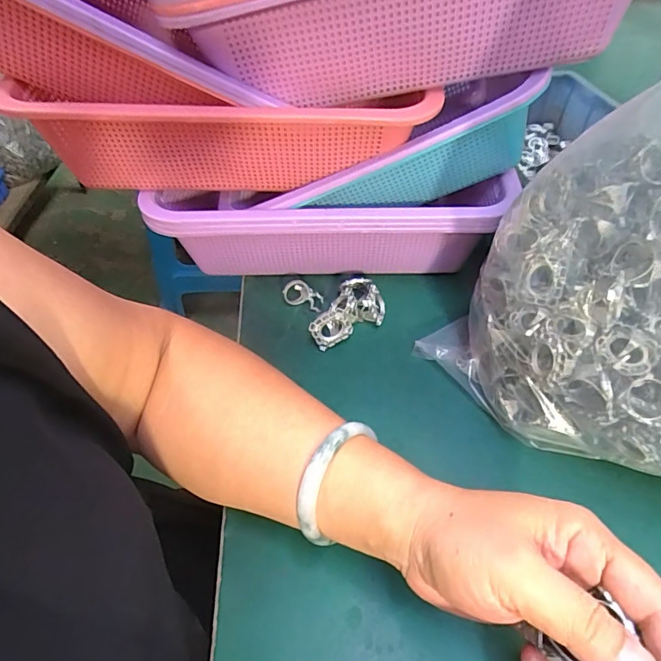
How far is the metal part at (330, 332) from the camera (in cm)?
37.4
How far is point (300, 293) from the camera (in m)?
0.40
